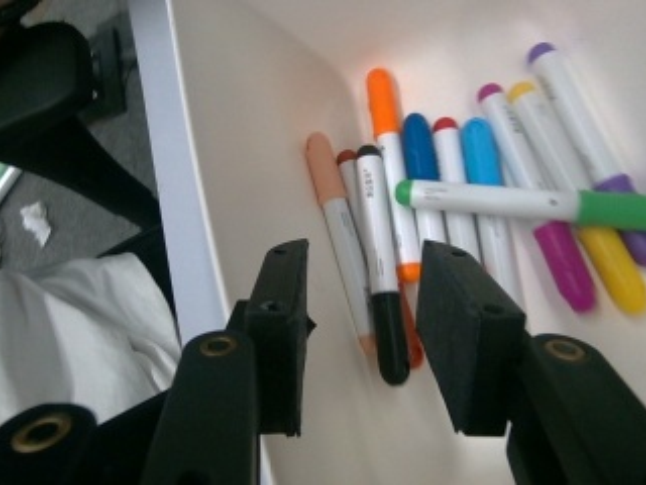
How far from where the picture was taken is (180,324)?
0.991ft

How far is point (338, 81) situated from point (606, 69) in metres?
0.150

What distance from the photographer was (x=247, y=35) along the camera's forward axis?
0.208 metres

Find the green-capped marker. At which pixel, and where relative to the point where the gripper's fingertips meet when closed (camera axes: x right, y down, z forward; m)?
(548,205), offset (0.102, -0.025, 0.103)

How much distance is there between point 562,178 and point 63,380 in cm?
39.2

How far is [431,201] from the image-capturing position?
0.766ft

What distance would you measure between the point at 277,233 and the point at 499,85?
169 mm

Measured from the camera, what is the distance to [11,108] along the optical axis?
342 mm

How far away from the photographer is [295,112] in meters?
0.244

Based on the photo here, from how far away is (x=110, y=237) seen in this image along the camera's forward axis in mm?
1184

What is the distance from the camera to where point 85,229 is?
1212 millimetres

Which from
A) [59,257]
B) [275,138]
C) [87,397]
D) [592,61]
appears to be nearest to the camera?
[275,138]

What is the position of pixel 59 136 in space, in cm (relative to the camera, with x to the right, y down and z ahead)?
(-25.0, -10.1, 41.2)

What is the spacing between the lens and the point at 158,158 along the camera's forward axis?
333 millimetres

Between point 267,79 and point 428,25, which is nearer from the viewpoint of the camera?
point 267,79

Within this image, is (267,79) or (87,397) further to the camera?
(87,397)

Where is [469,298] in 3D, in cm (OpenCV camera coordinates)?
(2.6, 1.0, 7.8)

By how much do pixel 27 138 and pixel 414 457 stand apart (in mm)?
371
